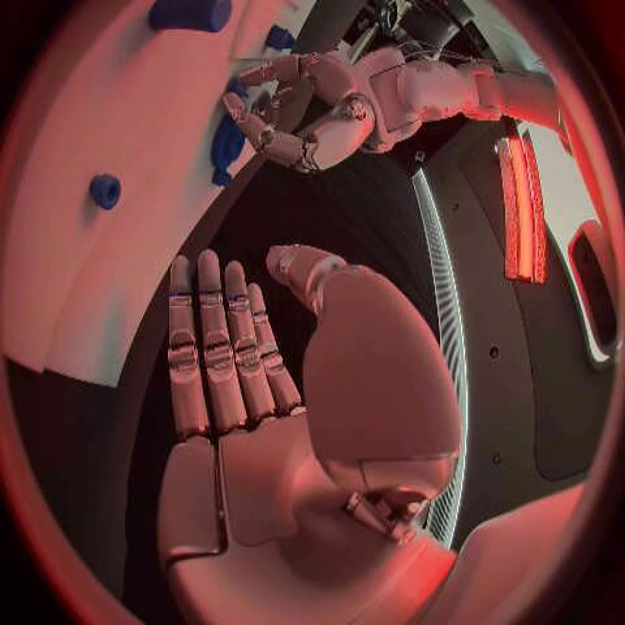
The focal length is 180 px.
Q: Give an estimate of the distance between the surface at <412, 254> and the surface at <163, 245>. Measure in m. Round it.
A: 1.96 metres
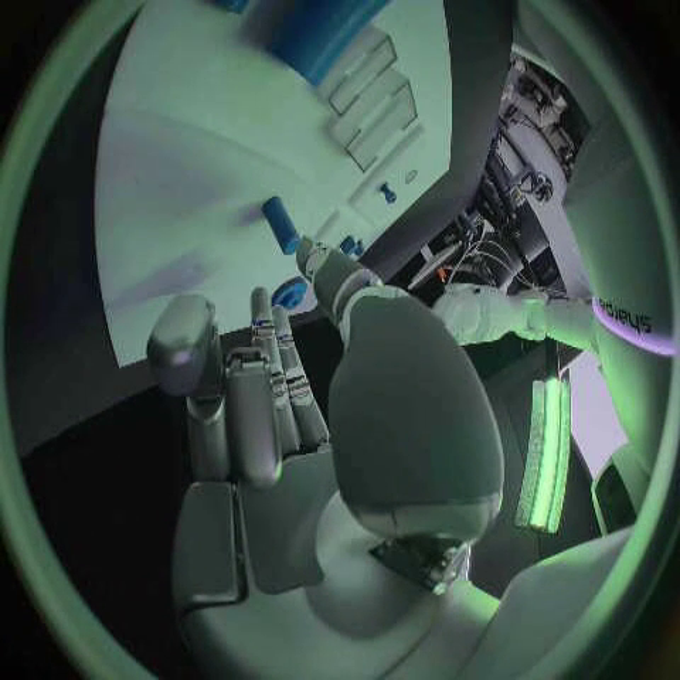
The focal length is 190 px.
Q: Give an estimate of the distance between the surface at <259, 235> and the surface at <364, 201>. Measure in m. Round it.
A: 0.14 metres
